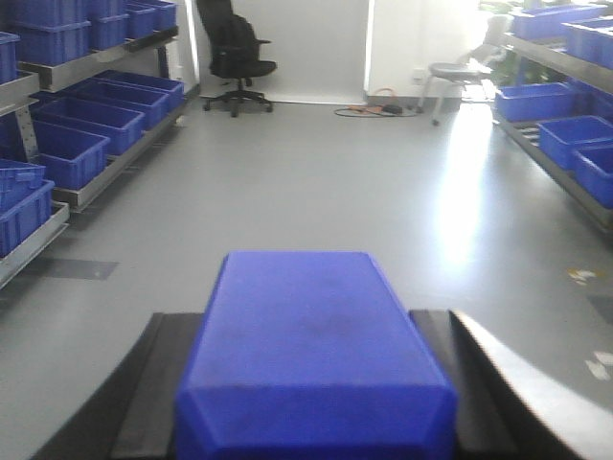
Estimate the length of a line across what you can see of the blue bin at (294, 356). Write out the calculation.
True size: about 4.1 cm
Edges: (190, 356), (432, 356)
Apparent size = 432 - 190 = 242 px
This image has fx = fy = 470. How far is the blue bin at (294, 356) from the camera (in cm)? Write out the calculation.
Depth = focal length * true size / apparent size = 470 * 4.1 / 242 = 8.0 cm
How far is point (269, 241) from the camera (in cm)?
217.5
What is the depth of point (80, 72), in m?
2.044
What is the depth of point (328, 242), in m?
2.170
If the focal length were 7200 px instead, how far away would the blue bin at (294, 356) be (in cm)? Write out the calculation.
Depth = focal length * true size / apparent size = 7200 * 4.1 / 242 = 122.0 cm
